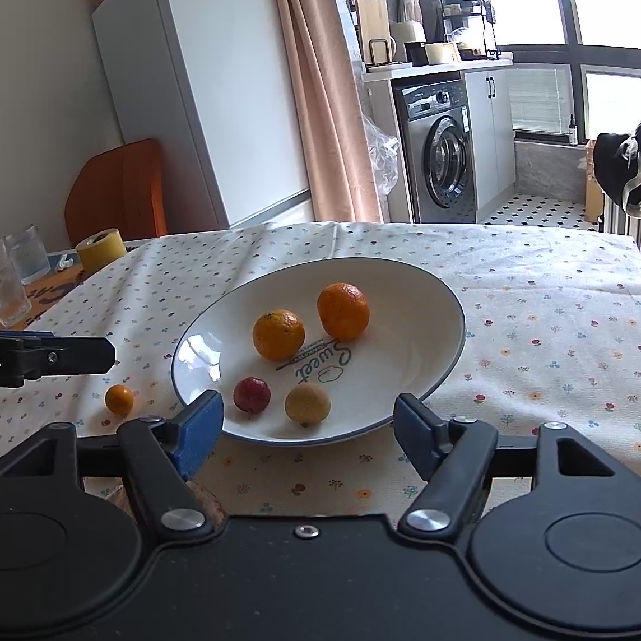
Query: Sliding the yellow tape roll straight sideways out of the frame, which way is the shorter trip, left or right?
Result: left
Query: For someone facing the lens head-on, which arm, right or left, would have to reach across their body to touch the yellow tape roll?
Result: left
